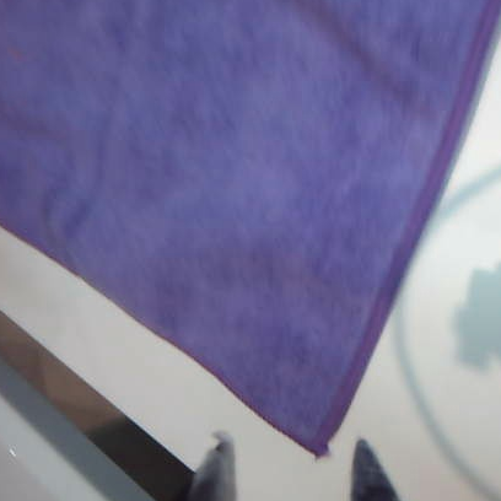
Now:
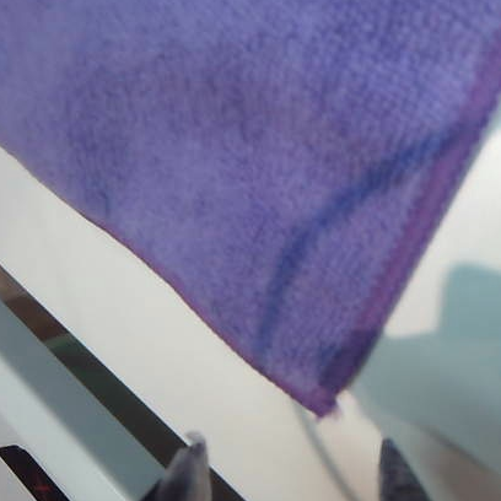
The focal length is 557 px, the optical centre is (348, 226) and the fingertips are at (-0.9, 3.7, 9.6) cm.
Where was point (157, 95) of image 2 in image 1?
[218, 261]
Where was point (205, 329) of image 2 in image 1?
[240, 404]
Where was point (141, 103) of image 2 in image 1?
[207, 266]
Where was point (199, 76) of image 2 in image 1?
[247, 252]
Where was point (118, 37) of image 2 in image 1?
[197, 227]
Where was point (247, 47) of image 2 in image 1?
[275, 241]
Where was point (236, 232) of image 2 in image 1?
[264, 339]
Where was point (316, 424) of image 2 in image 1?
[314, 462]
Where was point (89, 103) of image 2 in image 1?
[172, 265]
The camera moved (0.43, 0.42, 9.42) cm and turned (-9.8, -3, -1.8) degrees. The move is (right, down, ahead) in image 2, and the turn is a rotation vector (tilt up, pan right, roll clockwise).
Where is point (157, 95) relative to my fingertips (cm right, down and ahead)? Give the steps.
In image 1: (218, 261)
Lens distortion: small
Without the rotation = (218, 261) rotated by (9.8, 3, 1.8) degrees = (248, 162)
Shift in x = 248 - 157 = 91 px
Pixels from centre = 248 - 348 = -100 px
Depth = (focal length * move right - pixels from centre * move ahead) / shift = (557 * 0.43 - (-100) * 9.42) / 91 = (239.51 - (-942)) / 91 = 1181.51 / 91 = 13.0 cm
Right of the camera = (x - centre x) * depth / focal length = (157 - 348) * 13.0 / 557 = -4.5 cm
Down from the camera = (y - centre y) * depth / focal length = (95 - 226) * 13.0 / 557 = -3.1 cm
Offset = (right, down, depth) - fingertips = (-4.5, -3.1, 13.0) - (-0.9, 3.7, 9.6) = (-3.6, -6.8, 3.4) cm
Would closing now pinch that exact spot? no
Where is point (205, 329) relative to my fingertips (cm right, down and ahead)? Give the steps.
In image 1: (240, 404)
Lens distortion: small
Without the rotation = (240, 404) rotated by (9.8, 3, 1.8) degrees = (270, 300)
Shift in x = 270 - 205 = 65 px
Pixels from centre = 270 - 348 = -78 px
Depth = (focal length * move right - pixels from centre * move ahead) / shift = (557 * 0.43 - (-78) * 9.42) / 65 = (239.51 - (-734.76)) / 65 = 974.27 / 65 = 15.0 cm
Right of the camera = (x - centre x) * depth / focal length = (205 - 348) * 15.0 / 557 = -3.9 cm
Down from the camera = (y - centre y) * depth / focal length = (329 - 226) * 15.0 / 557 = 2.8 cm
Offset = (right, down, depth) - fingertips = (-3.9, 2.8, 15.0) - (-0.9, 3.7, 9.6) = (-3.0, -0.9, 5.4) cm
Would closing now pinch that exact spot? no
